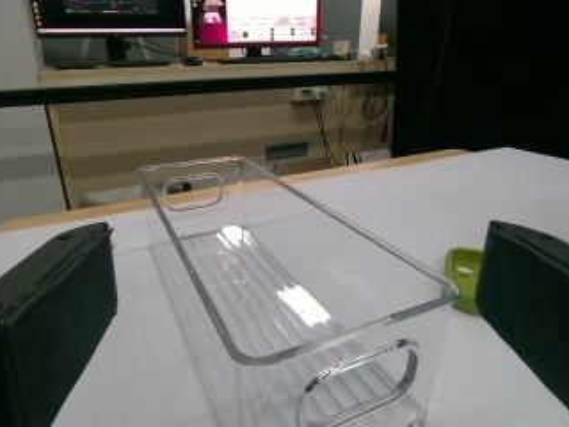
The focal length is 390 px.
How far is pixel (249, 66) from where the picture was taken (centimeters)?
148.5

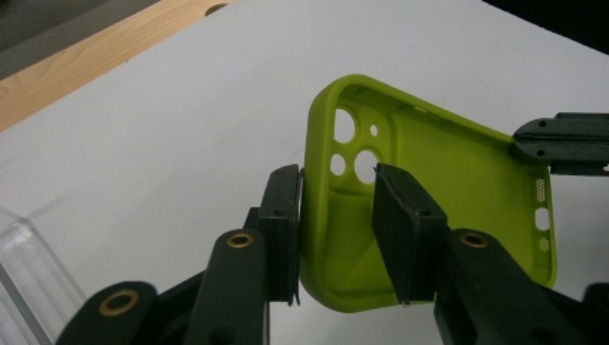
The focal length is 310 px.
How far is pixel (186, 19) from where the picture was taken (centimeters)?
41.1

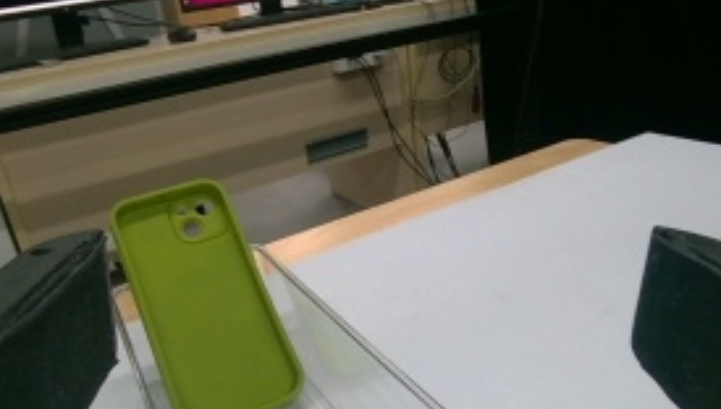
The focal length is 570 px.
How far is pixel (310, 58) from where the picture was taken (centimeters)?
124.8

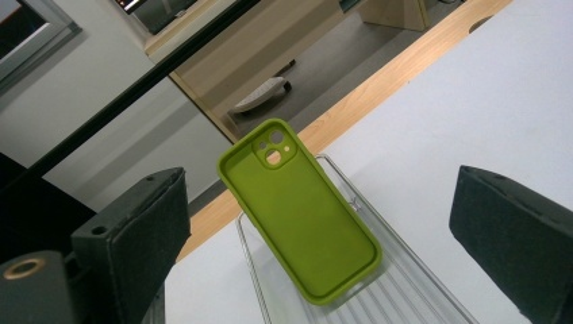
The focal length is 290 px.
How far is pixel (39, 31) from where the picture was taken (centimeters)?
99.4

